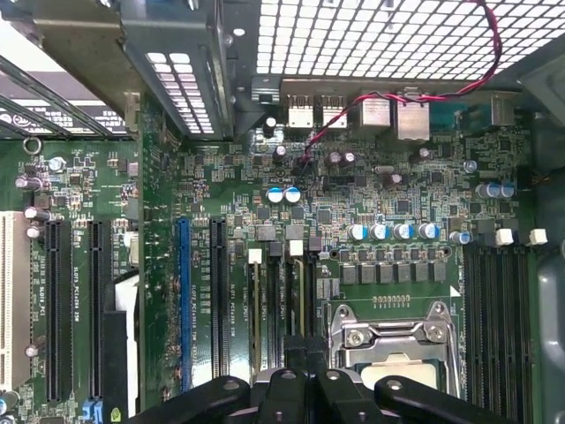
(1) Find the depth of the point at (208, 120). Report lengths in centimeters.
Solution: Approximately 15.7 centimeters
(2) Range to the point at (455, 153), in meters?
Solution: Approximately 0.204 meters
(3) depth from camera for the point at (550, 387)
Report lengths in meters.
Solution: Approximately 0.200 meters
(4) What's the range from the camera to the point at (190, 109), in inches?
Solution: Approximately 5.5 inches
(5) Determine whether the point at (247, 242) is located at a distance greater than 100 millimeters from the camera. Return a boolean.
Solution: True
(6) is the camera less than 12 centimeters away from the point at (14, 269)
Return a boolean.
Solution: False
